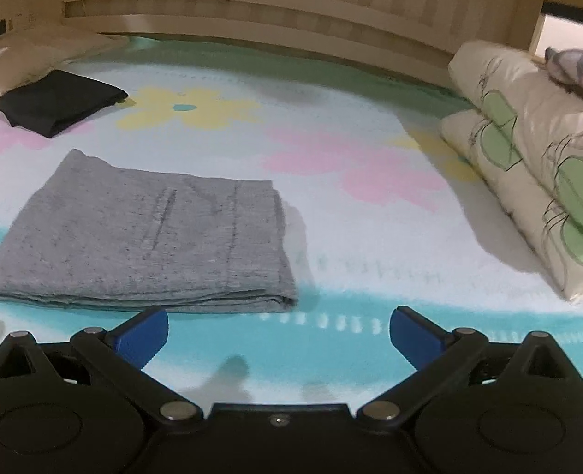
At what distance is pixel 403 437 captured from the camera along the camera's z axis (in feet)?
0.170

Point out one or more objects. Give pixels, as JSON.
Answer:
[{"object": "rolled cream quilt", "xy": [555, 186]}, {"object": "grey pants", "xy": [149, 242]}]

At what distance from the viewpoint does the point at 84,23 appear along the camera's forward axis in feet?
2.897

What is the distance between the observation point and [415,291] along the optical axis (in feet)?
1.144

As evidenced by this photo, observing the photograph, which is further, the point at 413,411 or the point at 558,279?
the point at 558,279

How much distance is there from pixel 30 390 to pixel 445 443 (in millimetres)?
81

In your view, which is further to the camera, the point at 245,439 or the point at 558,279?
the point at 558,279

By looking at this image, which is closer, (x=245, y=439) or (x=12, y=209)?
(x=245, y=439)

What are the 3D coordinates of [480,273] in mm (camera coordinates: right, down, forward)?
(240, 45, 392)

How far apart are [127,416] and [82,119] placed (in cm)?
60.2

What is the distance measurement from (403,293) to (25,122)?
624mm

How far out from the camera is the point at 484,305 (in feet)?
1.145

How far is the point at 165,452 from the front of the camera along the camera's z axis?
4.7 cm

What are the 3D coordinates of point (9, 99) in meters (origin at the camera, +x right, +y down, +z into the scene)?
(-0.528, -0.261, 0.455)

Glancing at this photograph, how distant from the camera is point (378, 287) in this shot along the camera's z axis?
0.343 m

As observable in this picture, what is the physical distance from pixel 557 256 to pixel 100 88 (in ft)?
2.728

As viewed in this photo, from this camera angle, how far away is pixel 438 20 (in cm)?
90.5

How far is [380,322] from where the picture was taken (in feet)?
0.997
